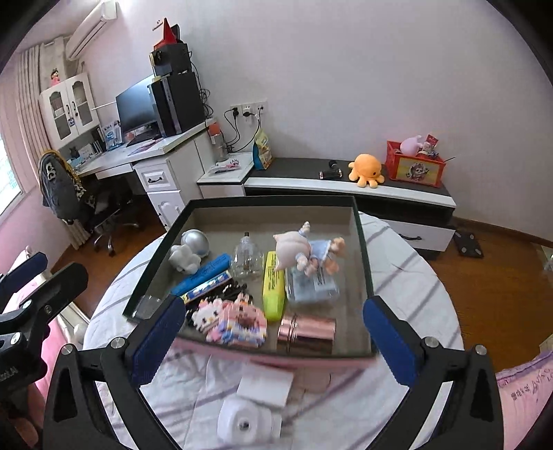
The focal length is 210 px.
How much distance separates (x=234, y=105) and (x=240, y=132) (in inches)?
7.39

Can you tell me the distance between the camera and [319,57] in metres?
0.84

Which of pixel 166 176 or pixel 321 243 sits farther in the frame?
pixel 166 176

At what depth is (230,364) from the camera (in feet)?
0.67

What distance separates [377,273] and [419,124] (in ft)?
3.96

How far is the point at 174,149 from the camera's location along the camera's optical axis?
0.99 m

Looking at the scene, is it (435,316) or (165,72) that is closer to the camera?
(435,316)

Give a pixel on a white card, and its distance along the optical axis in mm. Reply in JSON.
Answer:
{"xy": [264, 384], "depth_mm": 169}

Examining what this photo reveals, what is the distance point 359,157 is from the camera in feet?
3.16

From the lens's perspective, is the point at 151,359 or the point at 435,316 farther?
the point at 435,316

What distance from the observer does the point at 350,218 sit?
1.065 ft

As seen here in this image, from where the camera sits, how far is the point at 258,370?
182 mm

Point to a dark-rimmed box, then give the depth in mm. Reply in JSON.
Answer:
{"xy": [363, 242], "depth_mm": 244}

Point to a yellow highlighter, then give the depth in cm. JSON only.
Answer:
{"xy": [273, 286], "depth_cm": 25.6}

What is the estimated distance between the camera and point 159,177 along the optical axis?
1018 mm

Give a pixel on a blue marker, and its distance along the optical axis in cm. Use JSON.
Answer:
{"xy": [204, 272], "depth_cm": 28.5}

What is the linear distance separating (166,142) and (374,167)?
107.9 centimetres

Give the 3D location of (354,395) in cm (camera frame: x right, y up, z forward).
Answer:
(8.2, -16.0, 15.9)

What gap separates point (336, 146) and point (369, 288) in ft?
3.94

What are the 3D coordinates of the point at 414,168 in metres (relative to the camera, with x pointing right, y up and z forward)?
(0.760, 0.366, 0.914)

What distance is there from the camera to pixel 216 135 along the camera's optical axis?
3.958ft

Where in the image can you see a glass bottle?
[246,260]

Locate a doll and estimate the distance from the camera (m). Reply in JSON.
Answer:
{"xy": [304, 248], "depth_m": 0.227}
